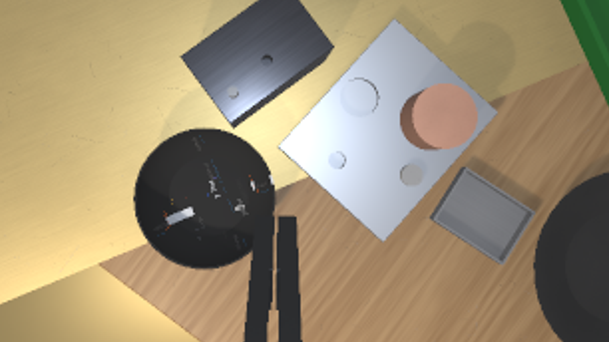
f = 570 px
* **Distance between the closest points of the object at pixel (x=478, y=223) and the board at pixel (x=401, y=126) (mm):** 10
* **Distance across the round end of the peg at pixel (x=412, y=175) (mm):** 18
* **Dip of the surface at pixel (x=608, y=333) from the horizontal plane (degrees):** 27
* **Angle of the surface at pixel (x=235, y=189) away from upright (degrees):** 89
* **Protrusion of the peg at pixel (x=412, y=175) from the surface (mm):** 6
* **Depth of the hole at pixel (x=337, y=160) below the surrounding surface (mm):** 8
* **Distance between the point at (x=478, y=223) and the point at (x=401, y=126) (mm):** 108
